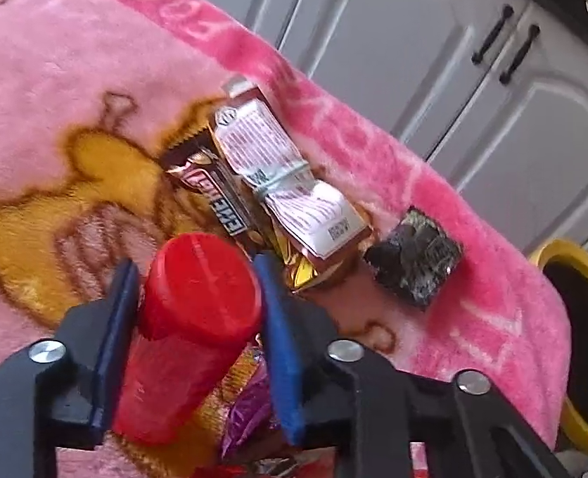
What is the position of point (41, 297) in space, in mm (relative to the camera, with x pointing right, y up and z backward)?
(-105, -29, -162)

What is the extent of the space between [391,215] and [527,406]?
0.163 m

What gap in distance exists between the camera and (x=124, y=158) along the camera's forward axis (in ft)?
0.737

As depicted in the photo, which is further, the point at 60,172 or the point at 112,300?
the point at 60,172

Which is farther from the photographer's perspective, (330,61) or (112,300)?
(330,61)

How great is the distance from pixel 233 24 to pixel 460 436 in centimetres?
35.8

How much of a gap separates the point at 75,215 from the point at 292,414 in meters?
0.162

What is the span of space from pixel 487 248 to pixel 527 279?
5.7 centimetres

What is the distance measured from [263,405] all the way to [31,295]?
0.107m

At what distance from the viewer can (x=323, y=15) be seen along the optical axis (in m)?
0.781

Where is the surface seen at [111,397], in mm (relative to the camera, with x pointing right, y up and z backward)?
(-32, -31, -73)

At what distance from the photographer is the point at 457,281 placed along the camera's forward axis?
280 mm

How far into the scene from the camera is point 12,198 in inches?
7.04

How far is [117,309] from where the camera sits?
3.62 inches

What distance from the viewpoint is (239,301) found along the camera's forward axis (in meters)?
0.104

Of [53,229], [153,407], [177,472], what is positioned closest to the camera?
[153,407]

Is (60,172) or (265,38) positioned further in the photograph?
(265,38)

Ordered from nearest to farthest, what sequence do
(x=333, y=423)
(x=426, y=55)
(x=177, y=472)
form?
1. (x=333, y=423)
2. (x=177, y=472)
3. (x=426, y=55)

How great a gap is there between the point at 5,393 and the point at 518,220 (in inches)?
36.98

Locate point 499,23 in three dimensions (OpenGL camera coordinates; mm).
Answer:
(381, 343, -628)

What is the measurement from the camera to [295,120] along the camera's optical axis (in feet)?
1.024

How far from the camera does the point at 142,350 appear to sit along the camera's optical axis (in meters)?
0.106

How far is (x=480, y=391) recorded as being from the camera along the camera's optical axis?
0.078 meters
